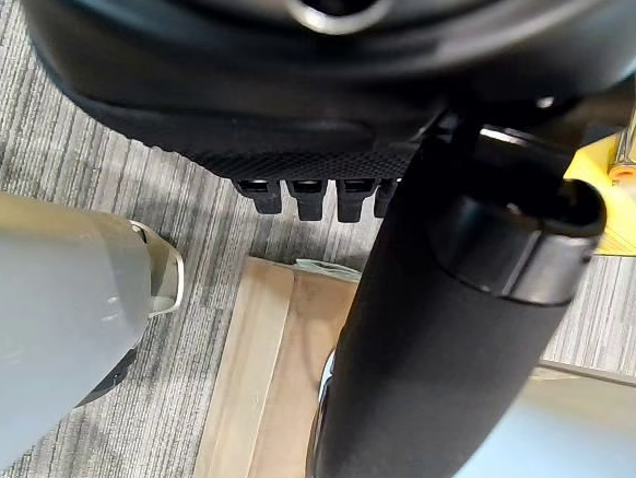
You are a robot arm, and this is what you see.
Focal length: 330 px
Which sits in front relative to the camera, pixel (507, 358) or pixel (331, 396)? pixel (507, 358)
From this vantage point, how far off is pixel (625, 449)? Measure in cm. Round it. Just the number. 16
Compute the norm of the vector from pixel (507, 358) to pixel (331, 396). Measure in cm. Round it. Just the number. 5
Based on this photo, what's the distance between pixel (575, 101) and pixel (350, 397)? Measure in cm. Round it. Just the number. 8
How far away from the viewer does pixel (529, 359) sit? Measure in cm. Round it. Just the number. 7
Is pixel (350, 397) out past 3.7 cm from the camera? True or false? True
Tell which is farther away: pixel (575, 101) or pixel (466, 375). pixel (466, 375)
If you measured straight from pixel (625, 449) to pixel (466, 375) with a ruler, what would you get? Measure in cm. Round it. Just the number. 16
